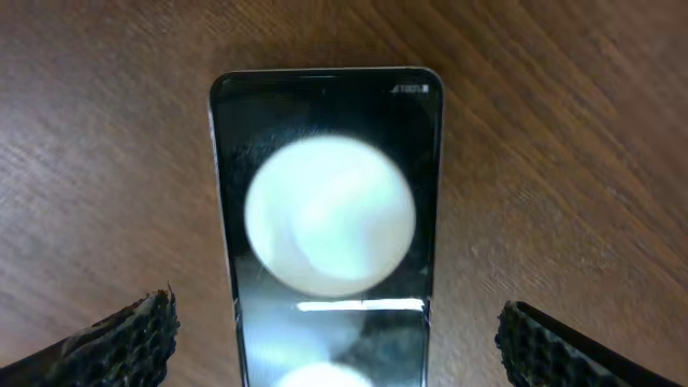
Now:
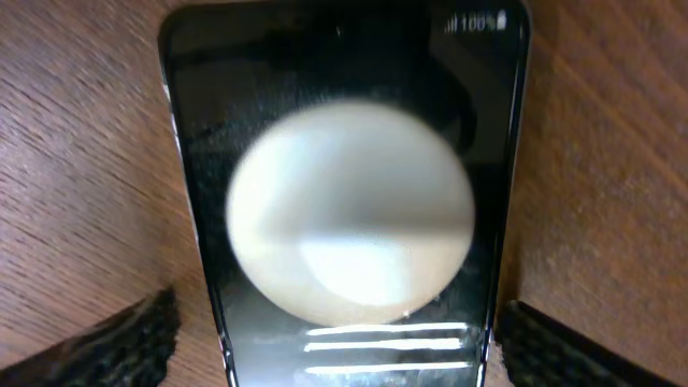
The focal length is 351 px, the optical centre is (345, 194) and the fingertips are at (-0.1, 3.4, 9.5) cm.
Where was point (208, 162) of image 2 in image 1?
[235, 173]
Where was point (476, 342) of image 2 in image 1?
[421, 310]
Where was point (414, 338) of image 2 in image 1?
[376, 305]
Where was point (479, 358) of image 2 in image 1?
[423, 324]
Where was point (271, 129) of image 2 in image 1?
[278, 151]
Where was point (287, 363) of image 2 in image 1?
[279, 325]
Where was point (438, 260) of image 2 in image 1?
[390, 247]
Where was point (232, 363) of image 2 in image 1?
[241, 325]
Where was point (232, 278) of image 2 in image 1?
[245, 258]
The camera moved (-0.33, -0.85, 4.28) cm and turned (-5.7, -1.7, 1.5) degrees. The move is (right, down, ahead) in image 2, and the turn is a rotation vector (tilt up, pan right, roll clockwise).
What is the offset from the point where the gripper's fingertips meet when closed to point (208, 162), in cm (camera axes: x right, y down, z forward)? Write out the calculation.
Same point in image 1: (235, 173)
Lens distortion: small
Without the rotation = (235, 173) rotated by (5.7, 1.7, -1.5) degrees = (244, 141)
Disparity in x = 244 - 208 = 36 px
Pixels from centre = 244 - 345 = -101 px
Depth = (focal length * move right - pixels from centre * move ahead) / disparity = (351 * (-0.33) - (-101) * 4.28) / 36 = (-115.83 - (-432.28)) / 36 = 316.45 / 36 = 8.8 cm
Right of the camera = (x - centre x) * depth / focal length = (208 - 345) * 8.8 / 351 = -3.4 cm
Down from the camera = (y - centre y) * depth / focal length = (162 - 194) * 8.8 / 351 = -0.8 cm
From the fingertips = (right, down, depth) - fingertips = (-3.4, -0.8, 8.8) - (-0.1, 3.4, 9.5) = (-3.3, -4.2, -0.7) cm
Is that point where the fingertips would close? no
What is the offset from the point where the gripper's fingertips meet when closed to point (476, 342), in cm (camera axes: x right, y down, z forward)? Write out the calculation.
Same point in image 1: (421, 310)
Lens distortion: small
Without the rotation = (421, 310) rotated by (5.7, 1.7, -1.5) degrees = (432, 271)
Disparity in y = 271 - 342 = -71 px
Pixels from centre = 271 - 194 = 77 px
Depth = (focal length * move down - pixels from centre * move ahead) / disparity = (351 * (-0.85) - 77 * 4.28) / (-71) = (-298.35 - 329.56) / (-71) = -627.91 / (-71) = 8.8 cm
Right of the camera = (x - centre x) * depth / focal length = (476 - 345) * 8.8 / 351 = 3.3 cm
Down from the camera = (y - centre y) * depth / focal length = (342 - 194) * 8.8 / 351 = 3.7 cm
From the fingertips = (right, down, depth) - fingertips = (3.3, 3.7, 8.8) - (-0.1, 3.4, 9.5) = (3.4, 0.3, -0.7) cm
Is that point where the fingertips would close? maybe
